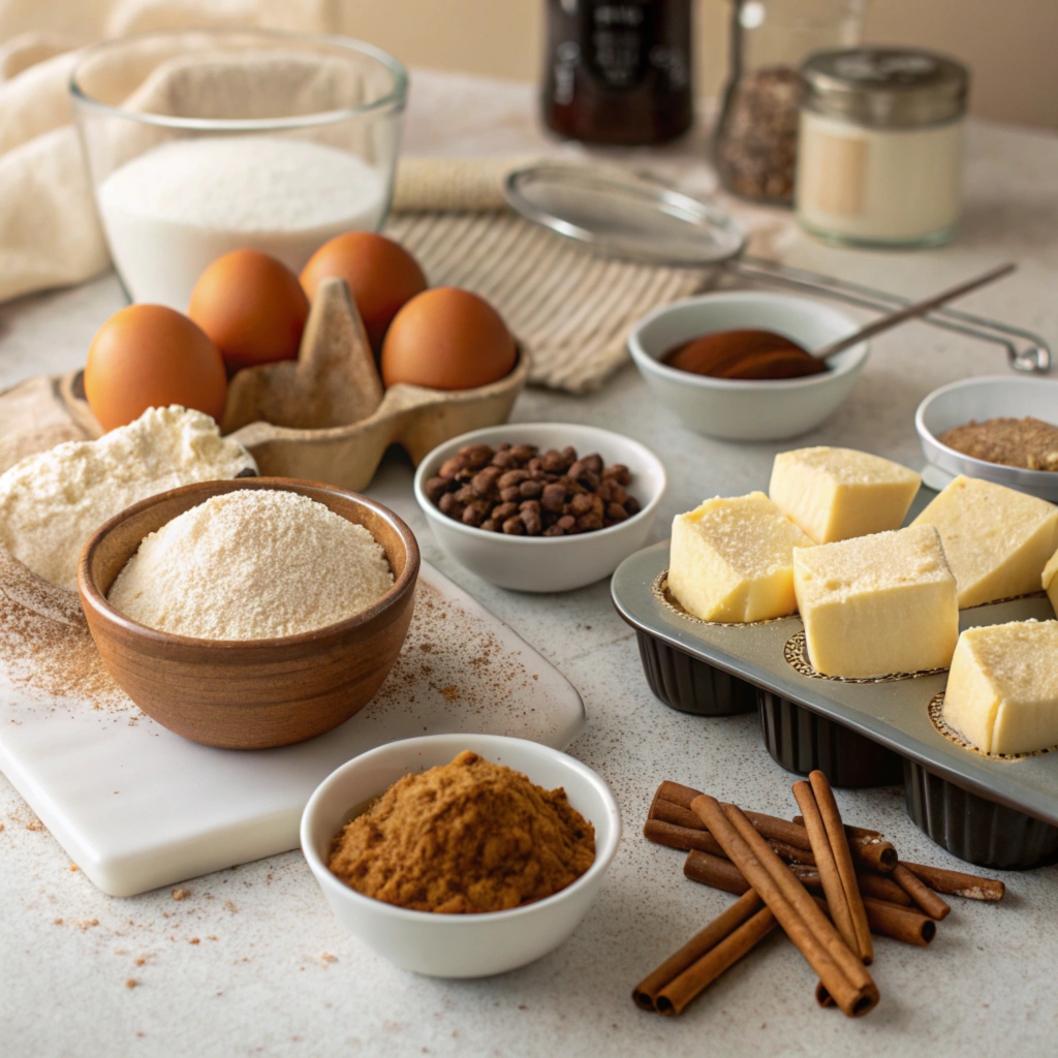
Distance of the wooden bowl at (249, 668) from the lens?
54.4 centimeters
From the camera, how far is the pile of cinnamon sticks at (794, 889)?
53.0 centimeters
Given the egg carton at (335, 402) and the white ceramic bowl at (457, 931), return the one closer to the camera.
the white ceramic bowl
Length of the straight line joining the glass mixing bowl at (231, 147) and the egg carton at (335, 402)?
16.8 centimeters
